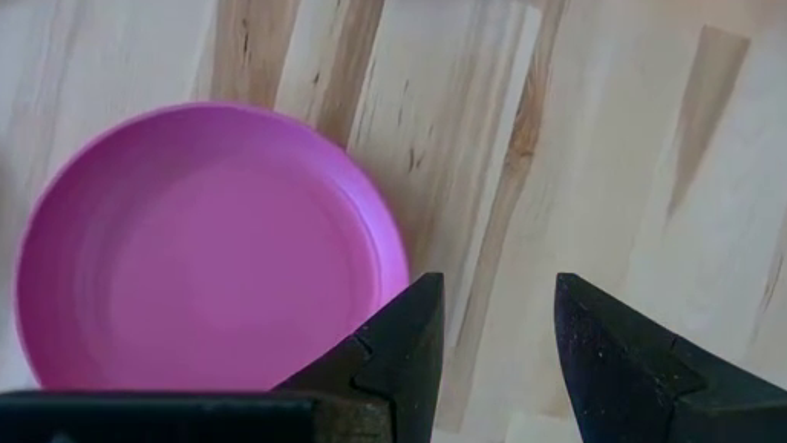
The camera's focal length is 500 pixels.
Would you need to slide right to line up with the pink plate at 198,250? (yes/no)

no

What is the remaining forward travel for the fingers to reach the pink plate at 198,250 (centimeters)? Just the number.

15.0

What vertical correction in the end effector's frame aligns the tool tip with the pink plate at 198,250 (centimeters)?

down by 5.8

